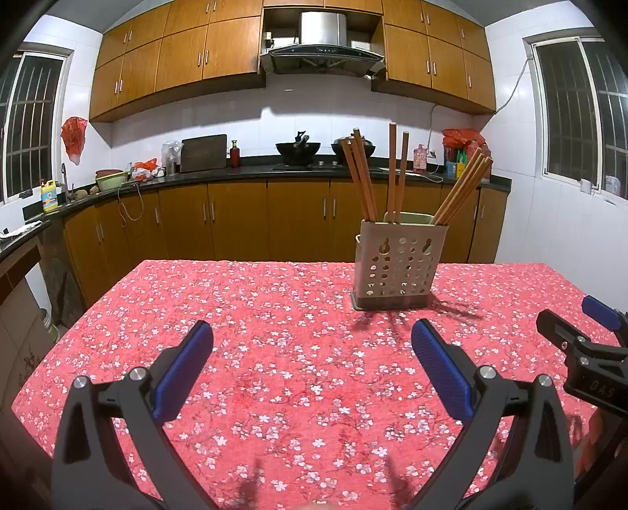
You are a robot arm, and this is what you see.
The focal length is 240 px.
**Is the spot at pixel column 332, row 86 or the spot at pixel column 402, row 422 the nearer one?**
The spot at pixel column 402, row 422.

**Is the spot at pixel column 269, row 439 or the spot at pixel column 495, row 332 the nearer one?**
The spot at pixel column 269, row 439.

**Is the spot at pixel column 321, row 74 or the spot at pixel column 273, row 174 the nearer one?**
The spot at pixel column 273, row 174.

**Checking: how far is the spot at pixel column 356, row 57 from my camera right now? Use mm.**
1195mm.

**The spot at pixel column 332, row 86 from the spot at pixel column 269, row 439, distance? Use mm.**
2125mm.

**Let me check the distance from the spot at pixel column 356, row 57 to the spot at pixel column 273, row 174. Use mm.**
1015mm.

